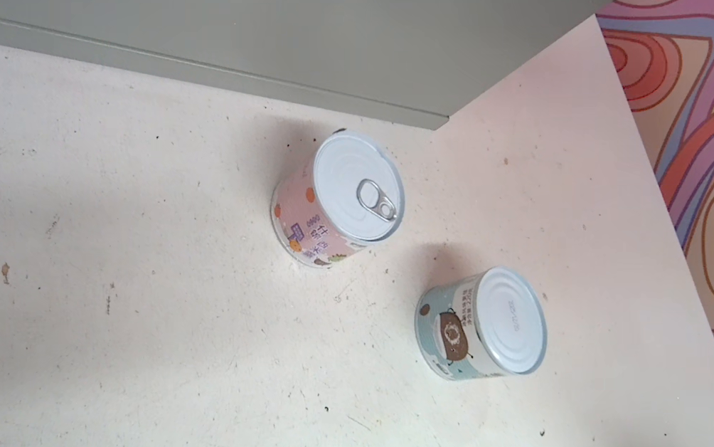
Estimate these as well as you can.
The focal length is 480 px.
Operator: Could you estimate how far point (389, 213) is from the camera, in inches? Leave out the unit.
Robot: 13.1
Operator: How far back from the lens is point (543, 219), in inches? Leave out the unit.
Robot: 21.6
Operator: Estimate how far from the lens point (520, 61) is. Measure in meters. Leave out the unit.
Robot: 0.408
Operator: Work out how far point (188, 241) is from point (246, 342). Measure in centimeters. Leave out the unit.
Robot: 7.3
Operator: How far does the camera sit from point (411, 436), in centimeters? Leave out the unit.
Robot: 36.1
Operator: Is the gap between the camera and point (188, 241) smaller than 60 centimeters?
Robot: Yes
